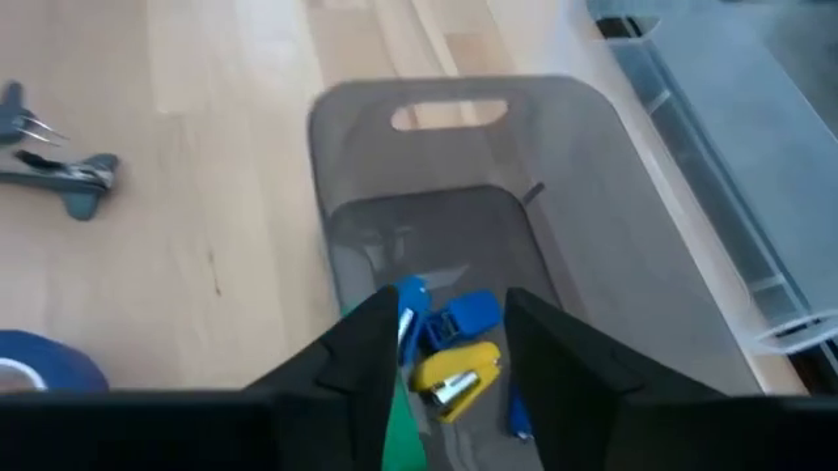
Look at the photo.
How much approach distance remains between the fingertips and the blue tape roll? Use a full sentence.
Only counting the approach direction, the blue tape roll is forward of the fingertip plane by 3.0 cm.
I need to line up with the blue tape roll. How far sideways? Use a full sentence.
The TCP must translate sideways to align with the blue tape roll, by 14.0 cm left.
